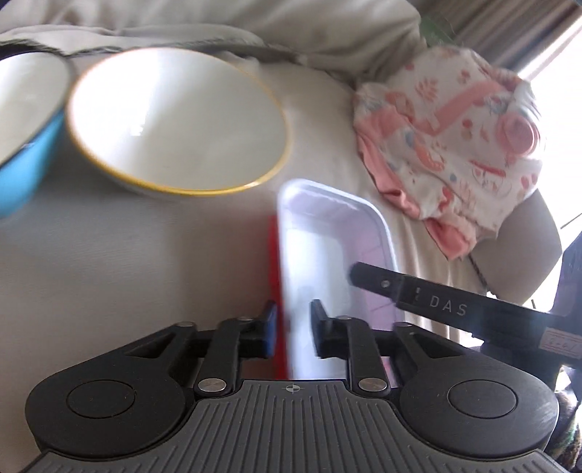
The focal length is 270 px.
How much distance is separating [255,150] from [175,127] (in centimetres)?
7.9

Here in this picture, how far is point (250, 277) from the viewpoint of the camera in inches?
7.47

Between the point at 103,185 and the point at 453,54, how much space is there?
62.9cm

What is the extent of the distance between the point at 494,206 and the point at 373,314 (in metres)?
0.352

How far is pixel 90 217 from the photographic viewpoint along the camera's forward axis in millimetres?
144

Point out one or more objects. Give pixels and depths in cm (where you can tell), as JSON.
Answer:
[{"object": "blue bowl", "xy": [26, 120]}, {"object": "pink patterned cloth", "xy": [454, 138], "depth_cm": 40.8}, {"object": "white rectangular container", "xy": [327, 247], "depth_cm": 21.1}]

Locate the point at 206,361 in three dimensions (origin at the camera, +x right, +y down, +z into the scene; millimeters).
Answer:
(-25, 35, 70)

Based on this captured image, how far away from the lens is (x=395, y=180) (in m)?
0.362

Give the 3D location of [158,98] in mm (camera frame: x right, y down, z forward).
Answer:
(-105, -112, 174)

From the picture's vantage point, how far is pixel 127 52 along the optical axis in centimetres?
13.5

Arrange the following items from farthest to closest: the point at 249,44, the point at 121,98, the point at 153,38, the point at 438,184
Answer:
the point at 438,184, the point at 249,44, the point at 153,38, the point at 121,98

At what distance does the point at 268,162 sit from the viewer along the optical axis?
163 mm

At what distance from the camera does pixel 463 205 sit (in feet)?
1.227

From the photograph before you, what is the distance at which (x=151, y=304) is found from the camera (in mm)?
145

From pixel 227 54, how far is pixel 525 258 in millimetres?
627

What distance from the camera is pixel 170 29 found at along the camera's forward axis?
0.283 m

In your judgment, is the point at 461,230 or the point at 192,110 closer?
the point at 192,110

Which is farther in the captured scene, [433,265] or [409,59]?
[409,59]
